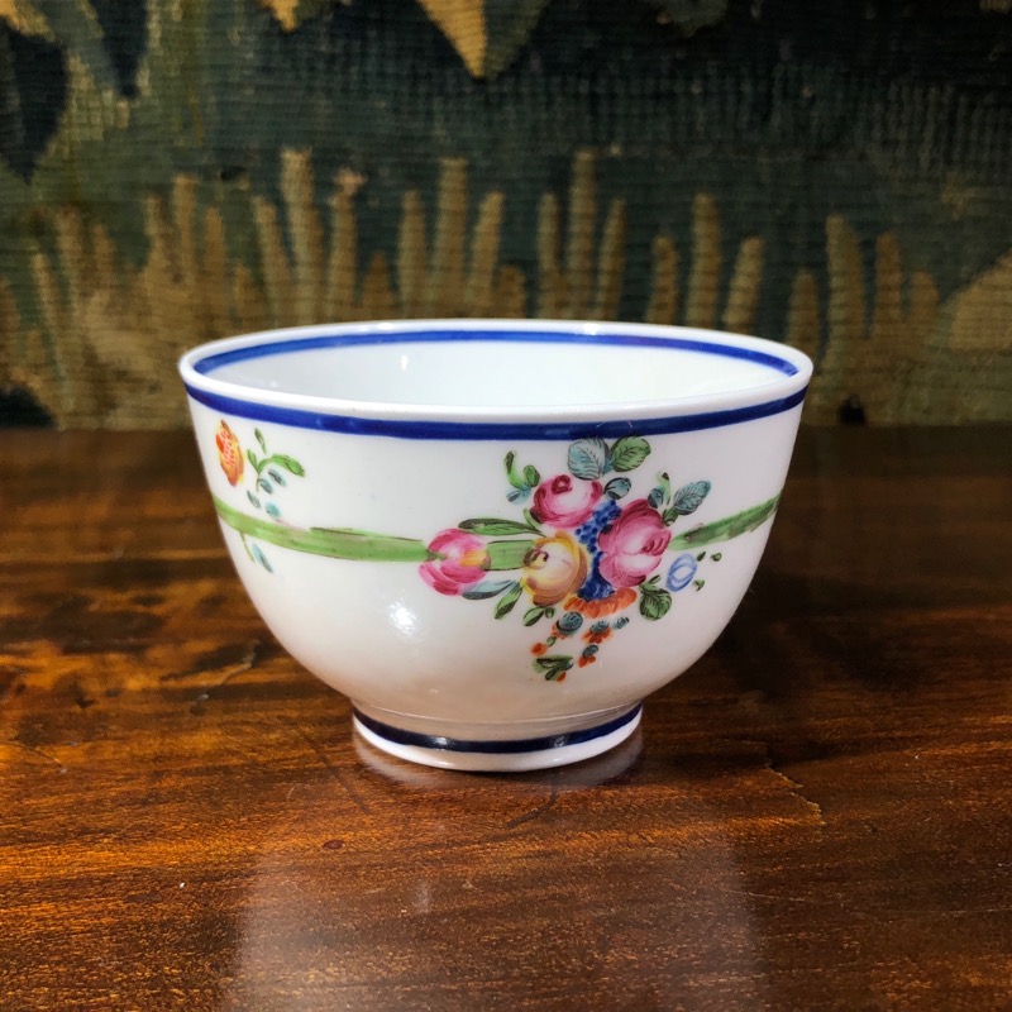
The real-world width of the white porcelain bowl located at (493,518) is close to 7.4 cm.
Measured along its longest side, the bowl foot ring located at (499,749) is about 4.0 cm.
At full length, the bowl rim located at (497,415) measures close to 8.2 cm.
